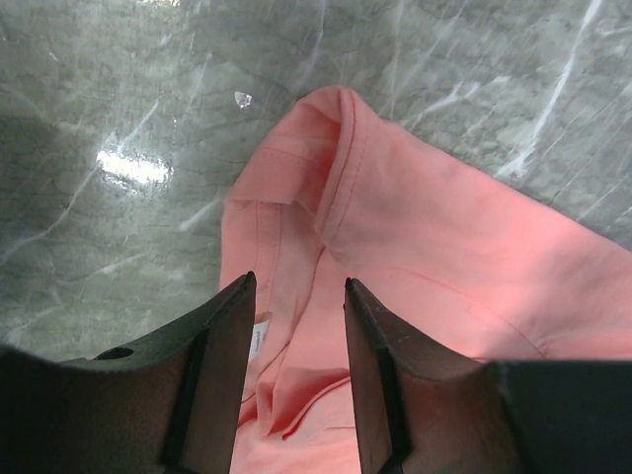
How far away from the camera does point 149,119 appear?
0.157 metres

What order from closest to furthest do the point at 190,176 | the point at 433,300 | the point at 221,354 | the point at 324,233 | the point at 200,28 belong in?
the point at 221,354
the point at 200,28
the point at 190,176
the point at 324,233
the point at 433,300

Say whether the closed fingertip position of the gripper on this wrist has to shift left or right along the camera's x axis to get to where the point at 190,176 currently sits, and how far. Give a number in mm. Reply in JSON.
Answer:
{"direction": "left", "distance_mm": 49}

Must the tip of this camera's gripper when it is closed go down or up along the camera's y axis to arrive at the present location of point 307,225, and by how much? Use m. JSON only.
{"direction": "up", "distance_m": 0.025}

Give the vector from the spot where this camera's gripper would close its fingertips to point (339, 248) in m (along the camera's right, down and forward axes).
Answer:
(0.019, -0.013, 0.052)

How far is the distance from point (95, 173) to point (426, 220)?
159mm

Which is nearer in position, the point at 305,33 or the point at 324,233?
the point at 305,33

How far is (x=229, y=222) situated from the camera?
7.26 inches

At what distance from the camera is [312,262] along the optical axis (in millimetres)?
211

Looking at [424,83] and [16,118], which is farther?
[424,83]

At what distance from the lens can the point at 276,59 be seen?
6.13 inches

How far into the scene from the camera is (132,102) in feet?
0.500

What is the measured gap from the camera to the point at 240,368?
4.86 inches

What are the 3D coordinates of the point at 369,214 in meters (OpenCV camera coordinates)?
(0.027, -0.012, 0.191)

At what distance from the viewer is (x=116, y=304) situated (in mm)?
195

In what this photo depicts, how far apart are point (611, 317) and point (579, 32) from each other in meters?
0.208

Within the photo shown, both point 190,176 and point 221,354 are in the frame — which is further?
point 190,176

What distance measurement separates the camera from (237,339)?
11.7 centimetres

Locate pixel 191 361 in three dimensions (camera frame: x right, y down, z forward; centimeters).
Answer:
(-2.4, 2.4, 7.6)

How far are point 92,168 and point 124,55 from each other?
0.158 feet

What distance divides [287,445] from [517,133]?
24.1 centimetres

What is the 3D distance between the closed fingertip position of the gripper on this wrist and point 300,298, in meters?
0.070

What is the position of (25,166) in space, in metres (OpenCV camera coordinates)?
(-0.118, -0.030, 0.155)

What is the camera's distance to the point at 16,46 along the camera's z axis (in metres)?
0.136

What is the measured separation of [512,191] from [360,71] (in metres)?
0.106

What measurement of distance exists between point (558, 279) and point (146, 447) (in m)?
0.264

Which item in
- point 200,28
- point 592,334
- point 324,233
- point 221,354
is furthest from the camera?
point 592,334
